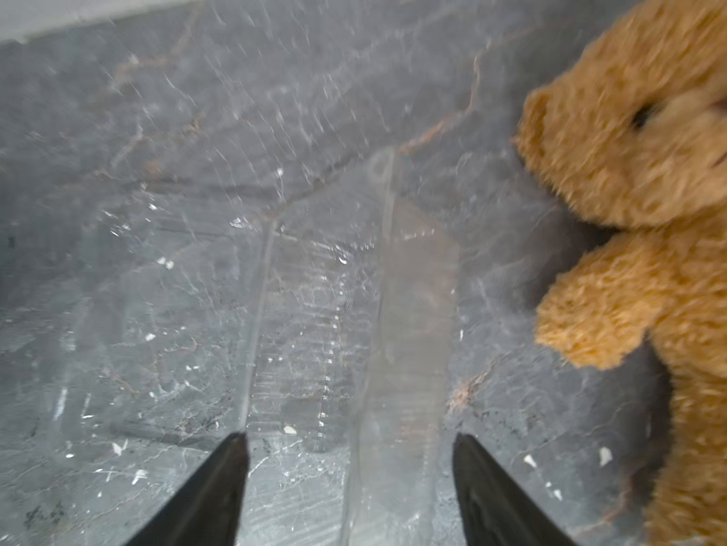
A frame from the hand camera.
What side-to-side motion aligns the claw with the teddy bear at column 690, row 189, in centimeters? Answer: It comes to 14.7 centimeters right.
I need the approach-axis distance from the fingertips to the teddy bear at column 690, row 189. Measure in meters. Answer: Roughly 0.075 meters.
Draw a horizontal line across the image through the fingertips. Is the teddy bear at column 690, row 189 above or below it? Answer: The teddy bear at column 690, row 189 appears above the fingertips in the image.
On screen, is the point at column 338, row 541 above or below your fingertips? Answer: In the image, the point at column 338, row 541 is below the fingertips.
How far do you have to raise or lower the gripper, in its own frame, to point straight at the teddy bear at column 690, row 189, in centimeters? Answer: Go 5.8 centimeters up.
